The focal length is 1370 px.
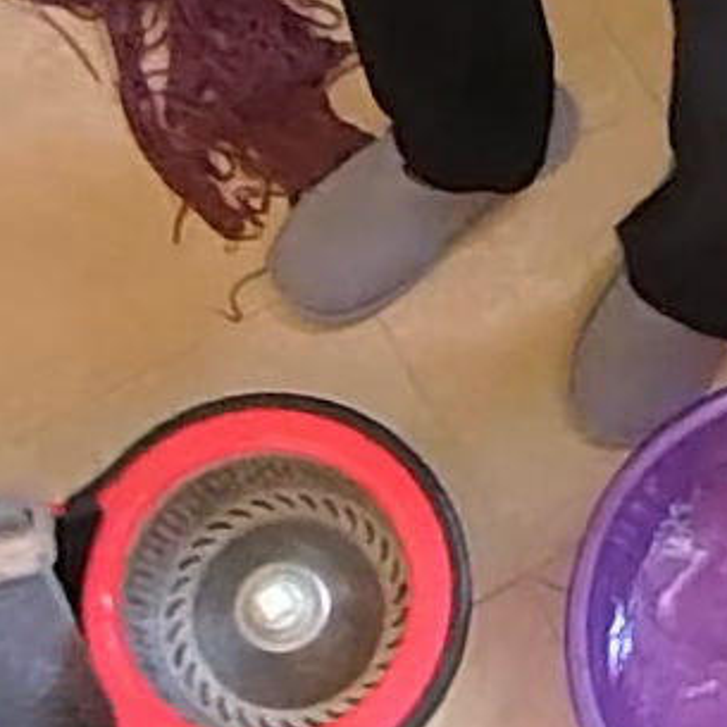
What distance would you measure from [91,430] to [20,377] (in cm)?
7.4

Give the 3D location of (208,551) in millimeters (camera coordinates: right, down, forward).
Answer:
(-106, 131, 954)

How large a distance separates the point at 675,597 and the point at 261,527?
1.035 feet

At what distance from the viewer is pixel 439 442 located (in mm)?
1094

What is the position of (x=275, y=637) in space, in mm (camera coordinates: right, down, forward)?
(-57, 179, 891)

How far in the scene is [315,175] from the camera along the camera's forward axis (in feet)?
3.752

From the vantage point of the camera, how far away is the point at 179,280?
3.727ft

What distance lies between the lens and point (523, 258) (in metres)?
1.101

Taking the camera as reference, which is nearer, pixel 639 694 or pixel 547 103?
pixel 639 694

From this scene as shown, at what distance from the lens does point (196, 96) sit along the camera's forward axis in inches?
45.73

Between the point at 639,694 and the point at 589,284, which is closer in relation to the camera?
the point at 639,694

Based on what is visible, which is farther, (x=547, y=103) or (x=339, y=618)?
(x=547, y=103)

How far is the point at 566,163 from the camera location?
3.596ft

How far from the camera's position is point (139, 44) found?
46.24 inches

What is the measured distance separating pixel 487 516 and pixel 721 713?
0.237 m

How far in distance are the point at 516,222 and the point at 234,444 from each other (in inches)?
13.67

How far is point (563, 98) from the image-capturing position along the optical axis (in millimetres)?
1102

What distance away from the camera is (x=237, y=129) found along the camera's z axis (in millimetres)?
1156

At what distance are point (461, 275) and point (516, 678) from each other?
1.066ft

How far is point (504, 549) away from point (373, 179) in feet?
1.048

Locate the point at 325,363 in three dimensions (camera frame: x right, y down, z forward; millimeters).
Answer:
(-29, 1, 1109)
